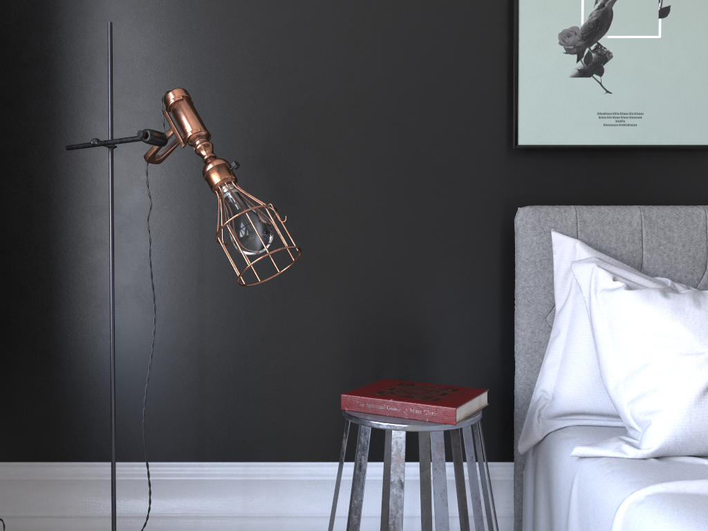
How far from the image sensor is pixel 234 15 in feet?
7.63

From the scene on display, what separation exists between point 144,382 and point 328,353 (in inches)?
28.1

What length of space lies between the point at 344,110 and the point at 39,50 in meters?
1.18

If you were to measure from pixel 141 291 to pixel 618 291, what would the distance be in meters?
1.69

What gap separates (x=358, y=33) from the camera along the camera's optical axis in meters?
2.33

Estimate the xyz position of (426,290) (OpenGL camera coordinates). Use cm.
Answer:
(28, -5, -234)

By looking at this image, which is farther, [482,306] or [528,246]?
[482,306]

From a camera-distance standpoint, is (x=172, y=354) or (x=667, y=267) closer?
(x=667, y=267)

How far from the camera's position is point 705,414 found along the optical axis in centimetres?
155

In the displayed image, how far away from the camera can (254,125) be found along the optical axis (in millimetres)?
2333

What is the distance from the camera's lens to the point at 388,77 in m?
2.33

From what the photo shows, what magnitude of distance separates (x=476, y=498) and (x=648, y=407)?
519 mm

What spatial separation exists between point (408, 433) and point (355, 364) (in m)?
0.33

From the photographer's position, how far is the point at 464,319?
2.35 m

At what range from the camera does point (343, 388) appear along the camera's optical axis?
235 centimetres

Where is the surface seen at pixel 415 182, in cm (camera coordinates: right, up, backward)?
(24, 36, -234)

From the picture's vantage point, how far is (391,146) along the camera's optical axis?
91.9 inches

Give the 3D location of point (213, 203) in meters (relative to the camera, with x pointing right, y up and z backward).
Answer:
(-0.54, 0.28, -2.34)

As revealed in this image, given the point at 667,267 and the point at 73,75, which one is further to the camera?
the point at 73,75

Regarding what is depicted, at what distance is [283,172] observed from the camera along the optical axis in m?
2.34

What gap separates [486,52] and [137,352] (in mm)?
1754
